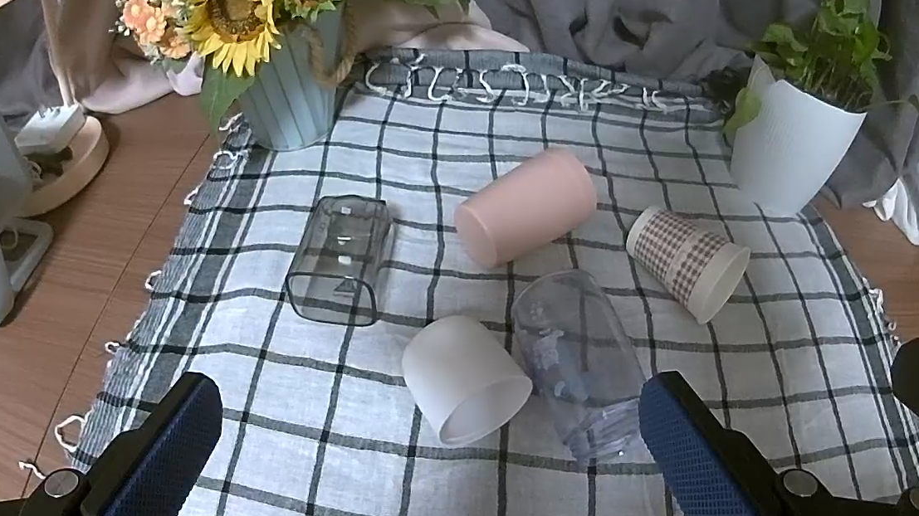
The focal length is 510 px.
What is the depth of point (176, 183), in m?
0.519
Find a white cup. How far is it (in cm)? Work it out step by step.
Location: (467, 380)
Opposite edges: (419, 407), (504, 348)
Size in pixels = sqrt((504 - 419)**2 + (407 - 348)**2) = 103 px
Real size ~ 6.4 cm
Distance = focal length * real size / size in pixels = 510 * 6.4 / 103 = 31.7 cm
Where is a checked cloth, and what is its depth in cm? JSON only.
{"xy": [354, 498], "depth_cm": 29.2}
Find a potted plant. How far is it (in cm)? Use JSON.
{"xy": [798, 133], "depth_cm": 40.3}
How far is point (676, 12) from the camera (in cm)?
48.0
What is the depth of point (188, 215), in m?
0.475
